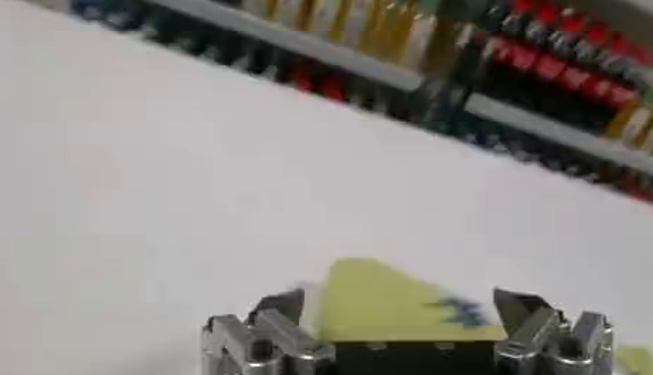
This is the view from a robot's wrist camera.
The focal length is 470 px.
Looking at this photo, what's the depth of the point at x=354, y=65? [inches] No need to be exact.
41 in
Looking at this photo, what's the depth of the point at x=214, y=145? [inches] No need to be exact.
16 in
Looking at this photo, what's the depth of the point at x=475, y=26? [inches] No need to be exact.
36 in
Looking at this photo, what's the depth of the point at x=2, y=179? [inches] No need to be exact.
12 in
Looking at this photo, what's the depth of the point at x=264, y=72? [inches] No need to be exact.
46 in
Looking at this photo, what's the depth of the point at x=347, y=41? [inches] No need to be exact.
41 in
